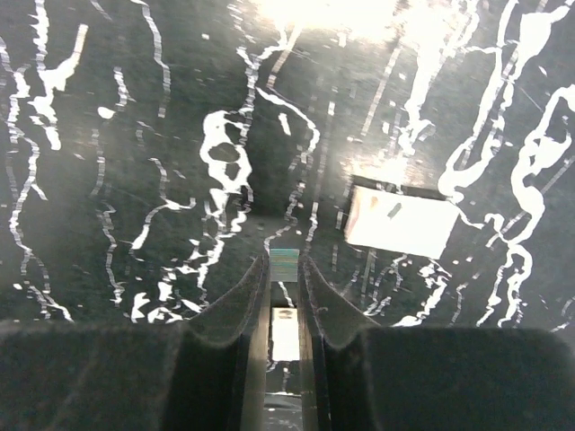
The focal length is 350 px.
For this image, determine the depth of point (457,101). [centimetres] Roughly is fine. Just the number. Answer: 18
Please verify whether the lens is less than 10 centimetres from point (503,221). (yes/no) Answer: No
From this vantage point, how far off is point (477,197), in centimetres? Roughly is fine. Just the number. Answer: 20
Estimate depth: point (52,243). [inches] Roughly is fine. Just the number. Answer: 8
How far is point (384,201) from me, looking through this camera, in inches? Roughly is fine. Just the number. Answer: 8
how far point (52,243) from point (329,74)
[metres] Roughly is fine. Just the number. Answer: 0.19
